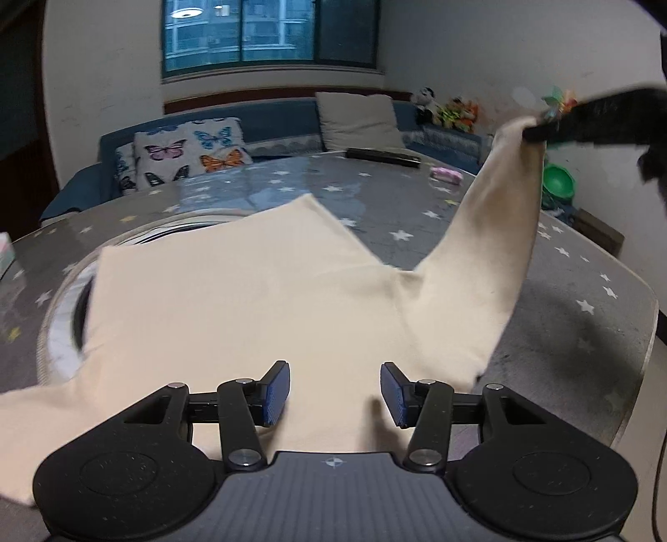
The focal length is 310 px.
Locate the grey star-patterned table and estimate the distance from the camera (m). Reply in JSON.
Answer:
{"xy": [417, 200], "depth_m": 0.445}

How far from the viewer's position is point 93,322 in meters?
0.21

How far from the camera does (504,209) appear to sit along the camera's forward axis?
0.22 metres

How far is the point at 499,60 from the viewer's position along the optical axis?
1482 mm

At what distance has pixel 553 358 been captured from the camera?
20.8 cm

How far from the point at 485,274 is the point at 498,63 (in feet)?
7.44

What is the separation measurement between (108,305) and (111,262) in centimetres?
7.8

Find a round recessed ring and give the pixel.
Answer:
(62, 317)

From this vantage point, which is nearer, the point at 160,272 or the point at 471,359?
the point at 471,359

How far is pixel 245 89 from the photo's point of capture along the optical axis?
1.96 metres

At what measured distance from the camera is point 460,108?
75.32 inches

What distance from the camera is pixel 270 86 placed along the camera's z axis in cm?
204.6

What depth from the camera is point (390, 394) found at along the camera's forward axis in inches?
4.68

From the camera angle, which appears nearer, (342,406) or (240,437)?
(240,437)

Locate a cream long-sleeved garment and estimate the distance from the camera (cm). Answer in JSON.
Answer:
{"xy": [233, 300], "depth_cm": 25.1}

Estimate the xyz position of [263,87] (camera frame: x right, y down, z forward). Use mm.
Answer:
(-575, -1626, 2017)

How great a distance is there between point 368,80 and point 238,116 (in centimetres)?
162.0

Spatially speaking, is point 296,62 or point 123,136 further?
point 296,62

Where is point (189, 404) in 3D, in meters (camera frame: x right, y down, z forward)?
(-0.047, 0.036, 0.088)

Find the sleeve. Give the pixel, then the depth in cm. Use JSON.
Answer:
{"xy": [492, 234], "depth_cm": 23.3}

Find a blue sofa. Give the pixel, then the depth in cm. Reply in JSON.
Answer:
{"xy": [271, 121], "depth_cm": 166.3}

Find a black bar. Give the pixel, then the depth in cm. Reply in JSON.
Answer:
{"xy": [383, 156], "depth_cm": 60.5}

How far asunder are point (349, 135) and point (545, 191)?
4.154 feet
